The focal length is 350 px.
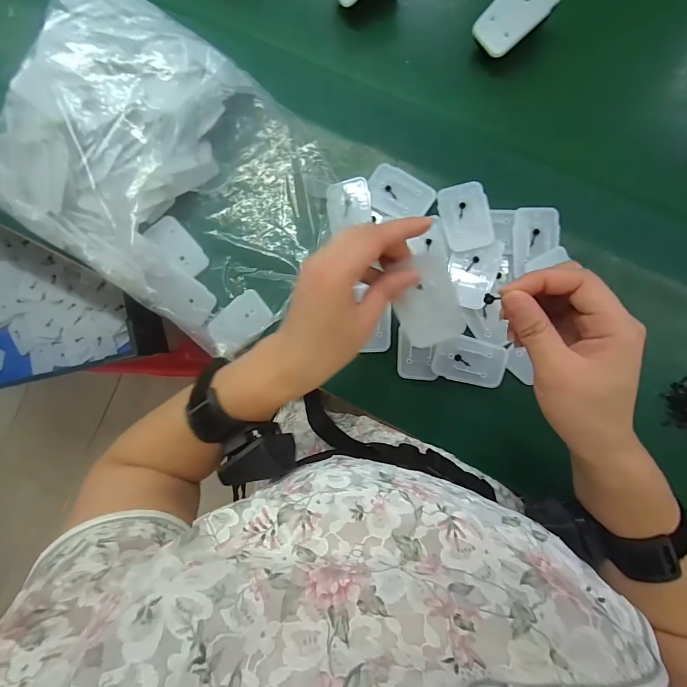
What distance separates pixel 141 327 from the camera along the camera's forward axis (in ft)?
1.958

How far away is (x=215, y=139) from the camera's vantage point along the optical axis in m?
0.371

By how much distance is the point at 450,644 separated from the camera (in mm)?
164

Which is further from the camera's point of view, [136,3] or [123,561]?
[136,3]

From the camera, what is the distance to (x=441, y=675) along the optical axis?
5.75 inches

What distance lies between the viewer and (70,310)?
0.649m

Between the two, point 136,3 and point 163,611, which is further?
point 136,3

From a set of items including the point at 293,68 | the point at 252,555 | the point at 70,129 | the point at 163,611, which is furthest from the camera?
the point at 293,68

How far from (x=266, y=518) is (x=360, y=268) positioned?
0.155 m

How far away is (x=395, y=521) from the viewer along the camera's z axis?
196mm

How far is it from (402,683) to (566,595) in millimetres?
92

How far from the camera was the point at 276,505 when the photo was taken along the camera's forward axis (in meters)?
0.199

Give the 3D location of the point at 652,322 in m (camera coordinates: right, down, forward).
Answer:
(0.295, -0.020, 0.336)

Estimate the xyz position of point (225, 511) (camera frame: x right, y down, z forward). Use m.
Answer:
(-0.068, 0.096, 0.202)

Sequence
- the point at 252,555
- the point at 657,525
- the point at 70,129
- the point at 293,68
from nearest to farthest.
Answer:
the point at 252,555, the point at 657,525, the point at 70,129, the point at 293,68

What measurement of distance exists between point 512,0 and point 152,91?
1.114ft

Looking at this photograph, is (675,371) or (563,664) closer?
(563,664)

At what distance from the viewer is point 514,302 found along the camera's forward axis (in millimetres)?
216

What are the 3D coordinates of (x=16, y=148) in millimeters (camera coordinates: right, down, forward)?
(-320, -191, 344)

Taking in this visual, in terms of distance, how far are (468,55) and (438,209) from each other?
0.170m

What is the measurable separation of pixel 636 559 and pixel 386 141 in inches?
17.27

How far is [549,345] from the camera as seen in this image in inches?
8.30

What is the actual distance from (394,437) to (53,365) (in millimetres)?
670
